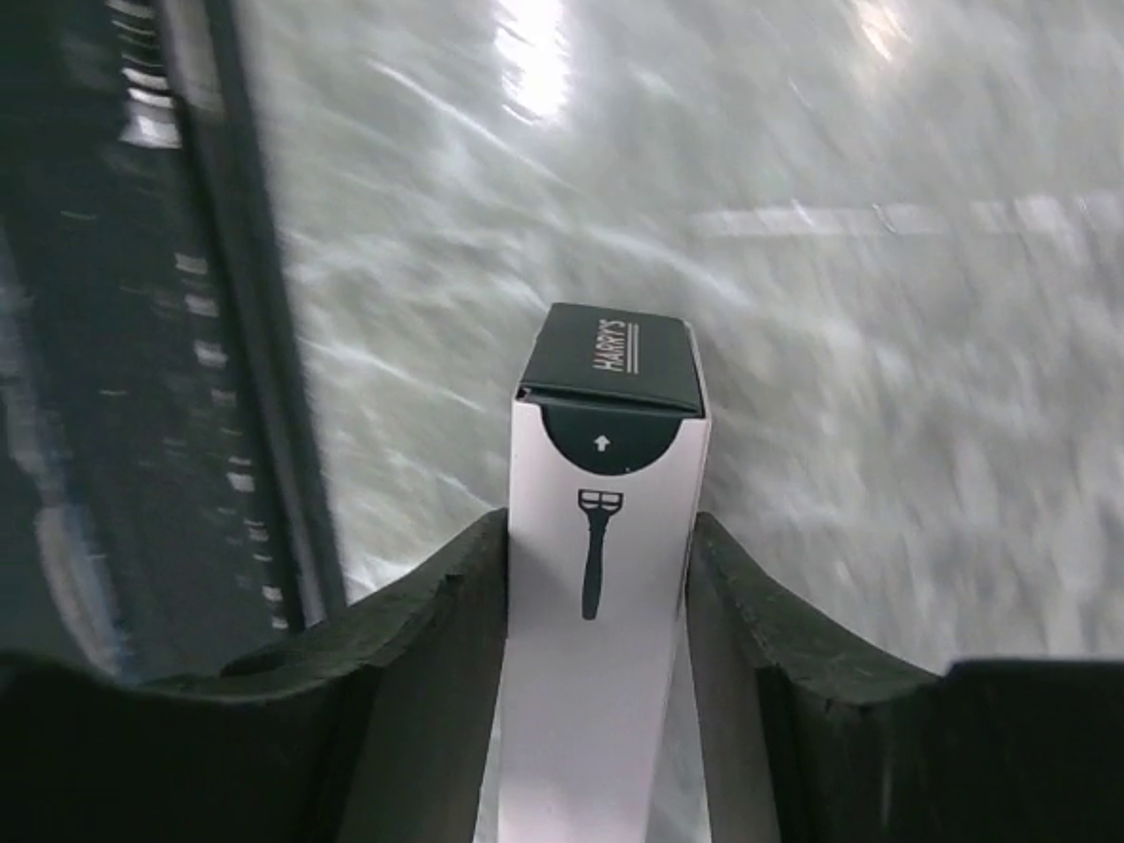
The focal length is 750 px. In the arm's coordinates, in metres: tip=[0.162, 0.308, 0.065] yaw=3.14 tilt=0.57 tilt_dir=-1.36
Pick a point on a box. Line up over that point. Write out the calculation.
Box: at (611, 415)
Where the gripper would land: (596, 528)
Offset right in the picture ≈ 0.007 m
Offset up in the picture ≈ 0.028 m
Picture right, in the arm's axes = (cos(yaw), sin(yaw)) = (cos(3.14), sin(3.14)) = (-1.000, 0.002)
Picture up, in the arm's axes = (-sin(yaw), cos(yaw)) = (-0.002, -1.000)
Move = offset right * picture right + offset up * picture up = 0.007 * (-1.000, 0.002) + 0.028 * (-0.002, -1.000) = (-0.007, -0.028) m
Target = tip + move = (0.162, 0.308) + (-0.007, -0.028) = (0.155, 0.280) m
Distance to move = sqrt((-0.007)^2 + (-0.028)^2) = 0.029 m
Already lined up (within 0.02 m)? 0.029 >= 0.02, so no
